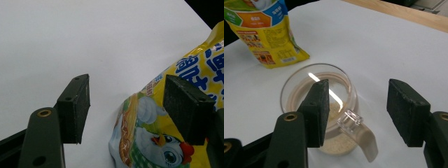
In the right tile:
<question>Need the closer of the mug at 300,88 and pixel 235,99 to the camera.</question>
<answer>mug at 300,88</answer>
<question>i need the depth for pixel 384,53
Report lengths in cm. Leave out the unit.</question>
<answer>31.5</answer>
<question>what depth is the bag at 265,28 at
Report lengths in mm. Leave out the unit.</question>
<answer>284</answer>
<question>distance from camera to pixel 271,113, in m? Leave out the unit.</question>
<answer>0.291</answer>
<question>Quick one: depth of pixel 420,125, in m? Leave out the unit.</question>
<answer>0.072</answer>
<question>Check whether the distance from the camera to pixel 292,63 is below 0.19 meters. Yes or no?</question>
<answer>no</answer>
